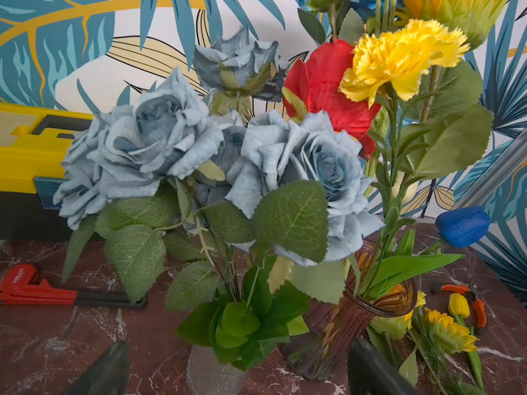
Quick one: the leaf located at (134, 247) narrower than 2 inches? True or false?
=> true
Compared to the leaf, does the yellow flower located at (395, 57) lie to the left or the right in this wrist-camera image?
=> right
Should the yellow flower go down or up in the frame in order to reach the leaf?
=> down
